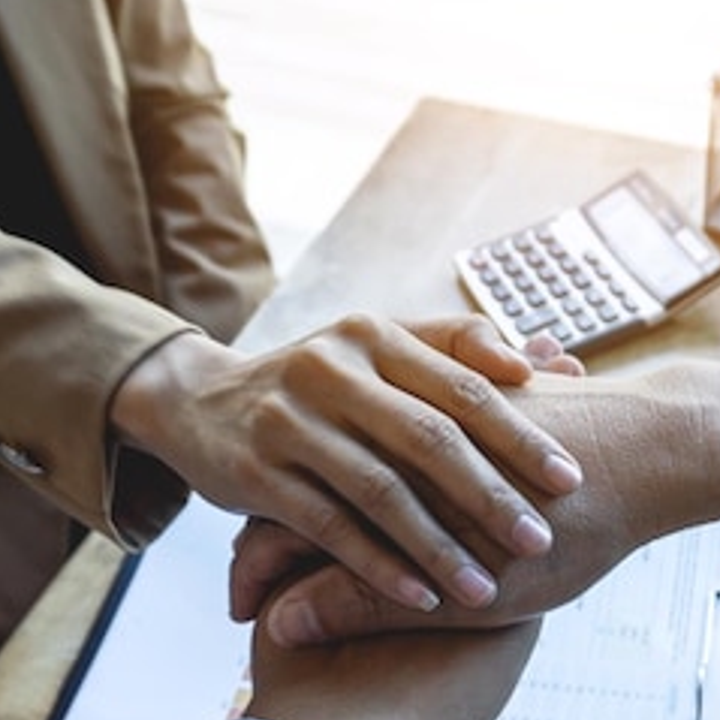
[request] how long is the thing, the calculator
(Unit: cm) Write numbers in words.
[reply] twelve centimetres
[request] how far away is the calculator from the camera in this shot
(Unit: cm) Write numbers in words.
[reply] eighty-eight centimetres
